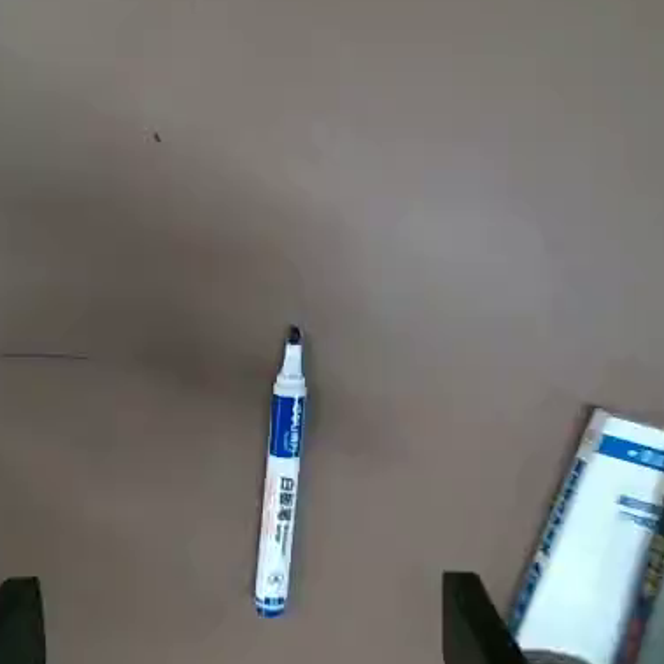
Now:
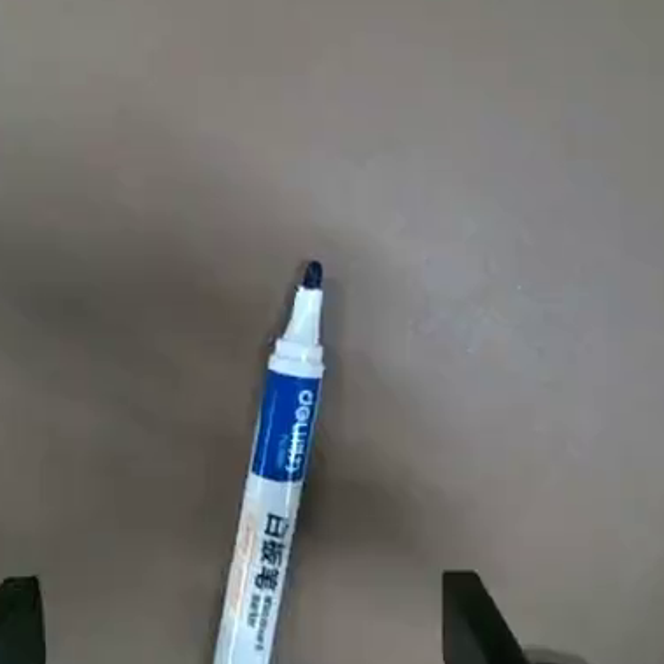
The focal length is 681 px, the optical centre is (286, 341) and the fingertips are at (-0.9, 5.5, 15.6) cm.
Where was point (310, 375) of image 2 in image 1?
[299, 395]
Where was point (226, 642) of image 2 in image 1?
[264, 553]
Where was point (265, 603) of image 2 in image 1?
[284, 529]
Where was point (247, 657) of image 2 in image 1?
[277, 561]
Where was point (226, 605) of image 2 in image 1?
[262, 532]
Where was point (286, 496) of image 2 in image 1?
[291, 466]
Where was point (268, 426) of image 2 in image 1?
[277, 426]
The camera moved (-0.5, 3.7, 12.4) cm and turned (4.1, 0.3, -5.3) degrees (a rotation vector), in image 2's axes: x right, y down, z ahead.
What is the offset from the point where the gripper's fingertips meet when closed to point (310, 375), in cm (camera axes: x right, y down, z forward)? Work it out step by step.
Same point in image 1: (299, 395)
Lens distortion: small
Corrected for the turn = (299, 395) rotated by (-4.1, -0.3, 5.3) degrees = (288, 445)
Parallax in y = 445 - 375 = 70 px
Pixels from centre = 445 - 341 = 104 px
Depth = (focal length · move down - pixels from centre · move ahead) / parallax = (681 · 3.7 - 104 · 12.4) / 70 = (2519.7 - 1289.6) / 70 = 1230.1 / 70 = 17.6 cm
Right of the camera = (x - centre x) · depth / focal length = (310 - 286) · 17.6 / 681 = 0.6 cm
Down from the camera = (y - centre y) · depth / focal length = (375 - 341) · 17.6 / 681 = 0.9 cm
Offset = (right, down, depth) - fingertips = (0.6, 0.9, 17.6) - (-0.9, 5.5, 15.6) = (1.5, -4.6, 2.0) cm
Between the fingers? no
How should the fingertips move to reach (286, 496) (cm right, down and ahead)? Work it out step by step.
Same point in image 1: (291, 466)
Lens distortion: small, but the shift is too small to rely on once the turn is undone
Depth ≈ 18.1 cm
Right of the camera = (x - centre x) · depth / focal length = (286 - 286) · 18.1 / 681 = 0.0 cm
Down from the camera = (y - centre y) · depth / focal length = (496 - 341) · 18.1 / 681 = 4.1 cm
Offset = (right, down, depth) - fingertips = (0.0, 4.1, 18.1) - (-0.9, 5.5, 15.6) = (0.9, -1.4, 2.5) cm
Between the fingers? no
